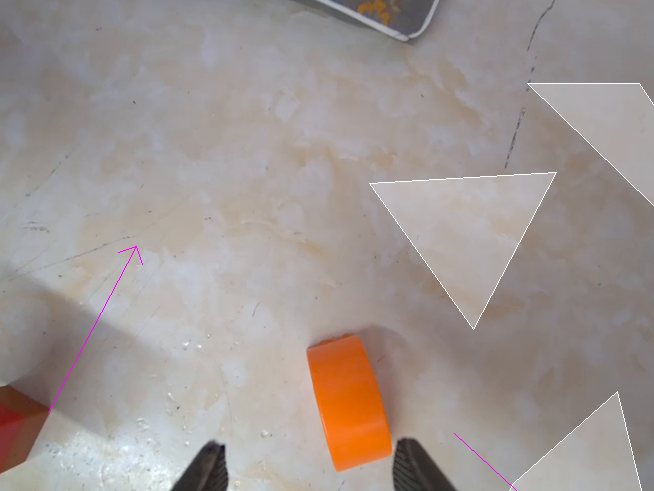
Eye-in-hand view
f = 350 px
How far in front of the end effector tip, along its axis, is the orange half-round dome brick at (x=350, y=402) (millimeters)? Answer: I'd say 70 mm.
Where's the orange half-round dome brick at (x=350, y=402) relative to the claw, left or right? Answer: Right for the orange half-round dome brick at (x=350, y=402).
